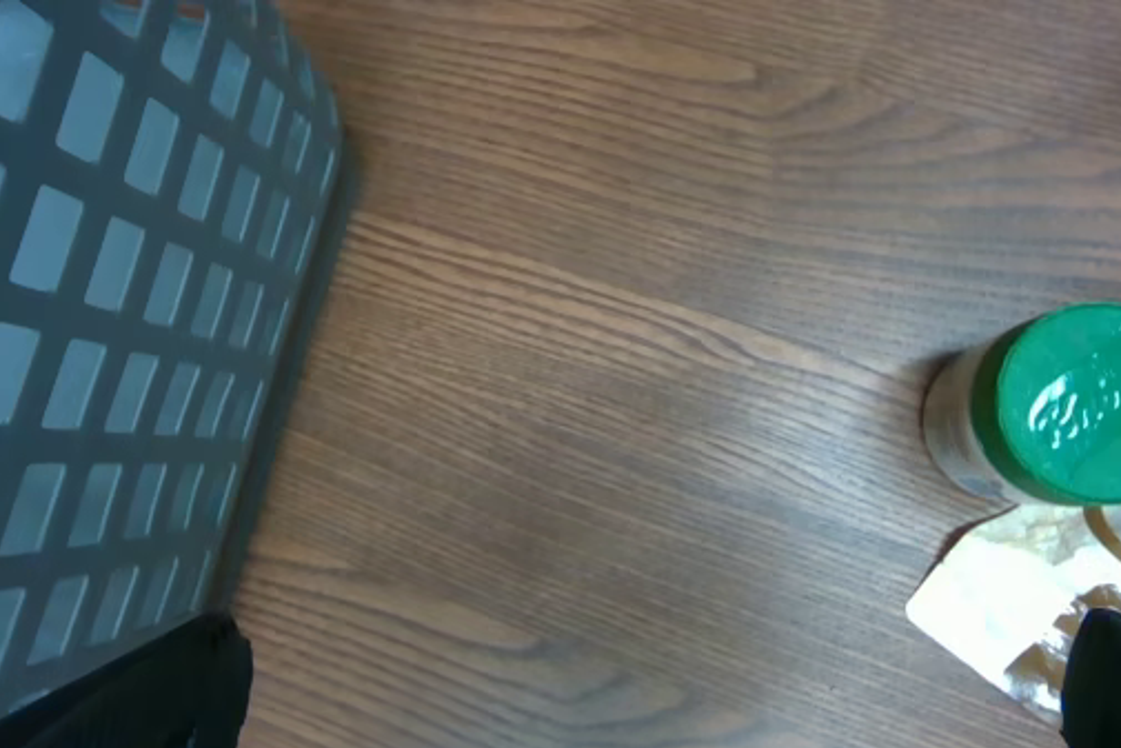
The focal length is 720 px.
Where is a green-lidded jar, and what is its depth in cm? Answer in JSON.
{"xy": [1066, 413], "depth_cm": 22.5}
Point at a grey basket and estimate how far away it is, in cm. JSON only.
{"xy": [129, 120], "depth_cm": 19.8}
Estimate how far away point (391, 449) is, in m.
0.339
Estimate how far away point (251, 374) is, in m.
0.287
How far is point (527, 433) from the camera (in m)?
0.332
